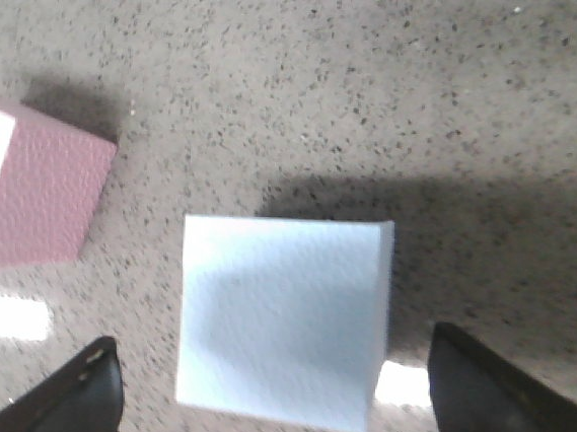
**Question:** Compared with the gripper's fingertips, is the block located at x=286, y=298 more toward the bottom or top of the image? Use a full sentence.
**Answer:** The block located at x=286, y=298 is nearer the top of the image than the gripper's fingertips.

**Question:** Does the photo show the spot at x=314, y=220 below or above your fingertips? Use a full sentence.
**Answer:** The spot at x=314, y=220 appears above the fingertips in the photo.

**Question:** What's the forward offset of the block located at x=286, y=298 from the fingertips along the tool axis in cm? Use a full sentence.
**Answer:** Ignoring sideways offset, the block located at x=286, y=298 is ahead of the fingertips along the approach axis by 2.9 centimetres.

